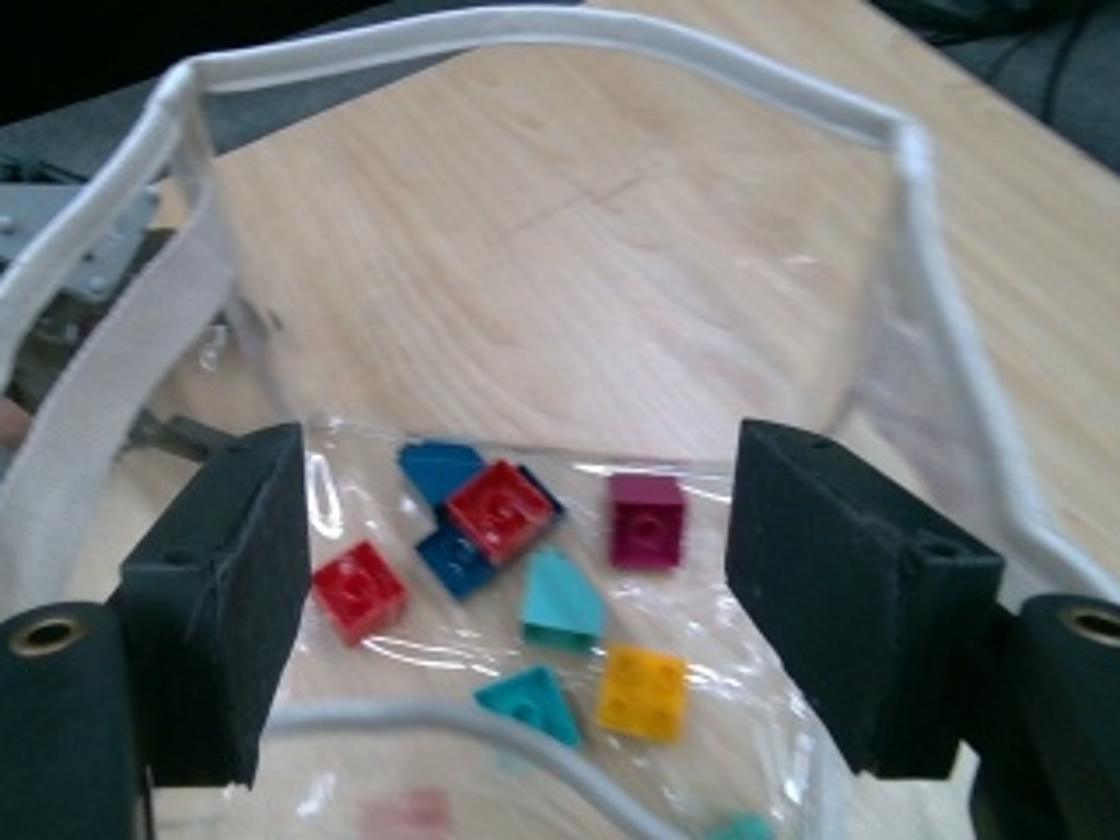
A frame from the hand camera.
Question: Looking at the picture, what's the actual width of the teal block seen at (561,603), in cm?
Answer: 3.0 centimeters.

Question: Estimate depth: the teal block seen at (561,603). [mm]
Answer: 299 millimeters.

